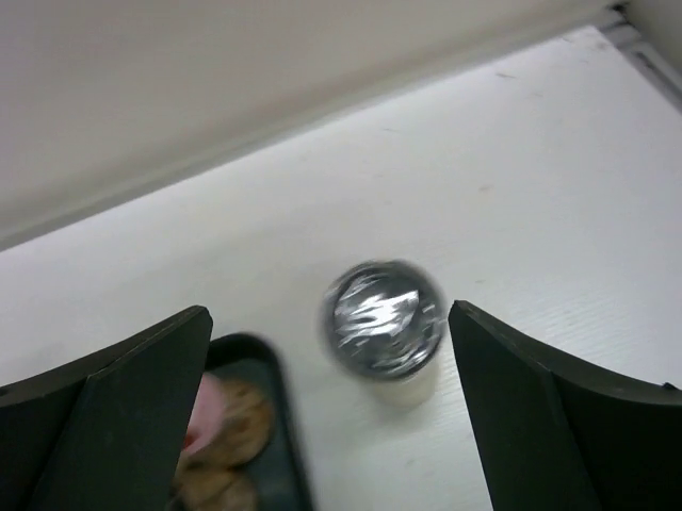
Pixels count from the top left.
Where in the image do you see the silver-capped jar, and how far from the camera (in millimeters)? (384, 319), 208 mm
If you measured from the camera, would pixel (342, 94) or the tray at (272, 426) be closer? tray at (272, 426)
